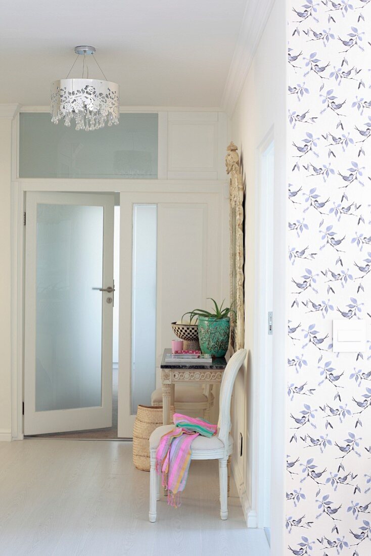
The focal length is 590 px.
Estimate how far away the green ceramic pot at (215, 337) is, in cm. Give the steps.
Endpoints: (213, 317), (213, 357)
True span ~ 26.2 cm
Span in the image = 357 - 317 = 40 px
Distance from the camera = focal length * true span / span in the image = 590 * 26.2 / 40 = 386.4 cm
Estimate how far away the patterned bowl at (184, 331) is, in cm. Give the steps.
Endpoints: (172, 330), (198, 333)
True span ~ 18.1 cm
Span in the image = sqrt((198 - 172)**2 + (333 - 330)**2) = 26 px
Distance from the camera = focal length * true span / span in the image = 590 * 18.1 / 26 = 410.7 cm
